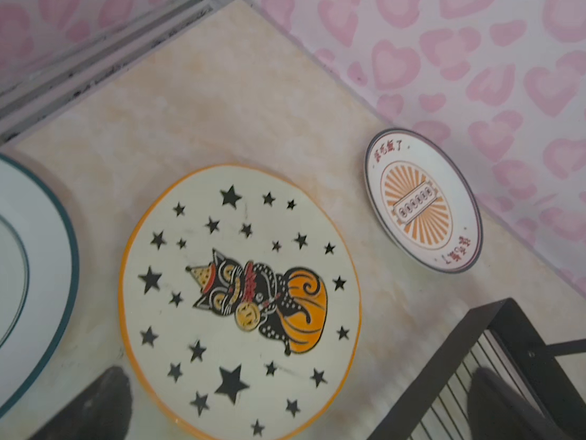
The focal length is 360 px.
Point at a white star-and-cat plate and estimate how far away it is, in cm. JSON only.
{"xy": [240, 279], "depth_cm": 32.9}
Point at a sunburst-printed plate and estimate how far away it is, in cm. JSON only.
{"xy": [420, 192], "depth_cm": 50.0}
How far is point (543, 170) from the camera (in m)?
0.524
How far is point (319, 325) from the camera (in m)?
0.339
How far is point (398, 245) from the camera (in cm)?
41.6
